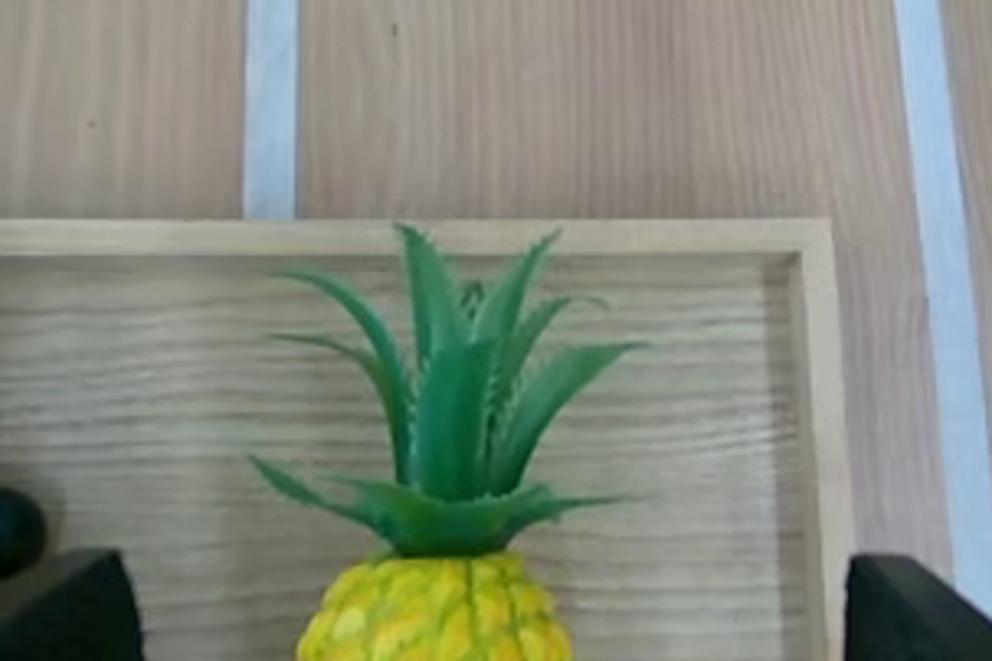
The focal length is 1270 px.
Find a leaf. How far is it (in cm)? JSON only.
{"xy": [574, 368], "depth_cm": 24.4}
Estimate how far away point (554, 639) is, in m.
0.239
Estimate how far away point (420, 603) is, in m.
0.226
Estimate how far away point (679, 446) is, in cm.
29.2
